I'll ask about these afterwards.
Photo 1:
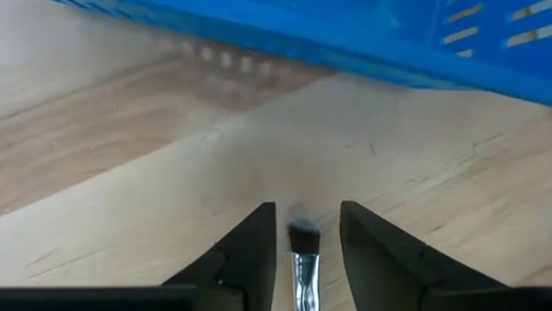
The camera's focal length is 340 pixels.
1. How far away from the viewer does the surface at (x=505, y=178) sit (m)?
0.125 metres
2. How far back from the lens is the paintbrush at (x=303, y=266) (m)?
0.117 metres
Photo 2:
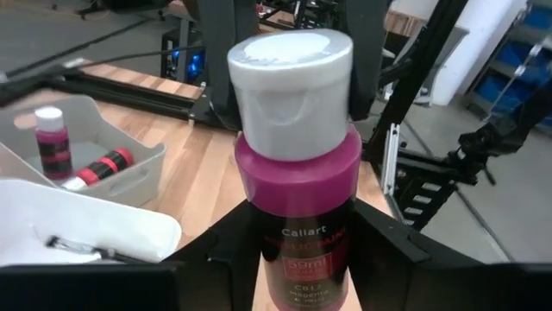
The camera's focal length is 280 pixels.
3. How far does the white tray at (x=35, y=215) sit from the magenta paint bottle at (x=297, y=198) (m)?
0.358 metres
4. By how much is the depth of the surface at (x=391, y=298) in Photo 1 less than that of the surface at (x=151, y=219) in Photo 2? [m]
0.220 metres
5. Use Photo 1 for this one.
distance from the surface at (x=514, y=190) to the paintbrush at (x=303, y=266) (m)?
0.084 metres
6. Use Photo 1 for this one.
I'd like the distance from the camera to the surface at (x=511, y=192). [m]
0.126 metres
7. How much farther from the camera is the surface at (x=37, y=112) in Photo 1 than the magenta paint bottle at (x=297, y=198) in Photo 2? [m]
0.044 metres
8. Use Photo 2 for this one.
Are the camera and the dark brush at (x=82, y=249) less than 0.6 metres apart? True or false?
true
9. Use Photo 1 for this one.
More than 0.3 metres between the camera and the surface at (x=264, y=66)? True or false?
false
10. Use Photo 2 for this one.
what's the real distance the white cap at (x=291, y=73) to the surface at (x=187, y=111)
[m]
0.595 metres
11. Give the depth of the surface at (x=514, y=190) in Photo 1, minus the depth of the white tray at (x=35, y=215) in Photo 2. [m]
-0.173 metres
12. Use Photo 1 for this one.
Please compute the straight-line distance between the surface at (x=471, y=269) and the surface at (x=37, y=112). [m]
0.128 metres
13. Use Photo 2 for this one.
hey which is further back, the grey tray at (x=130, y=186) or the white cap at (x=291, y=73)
the grey tray
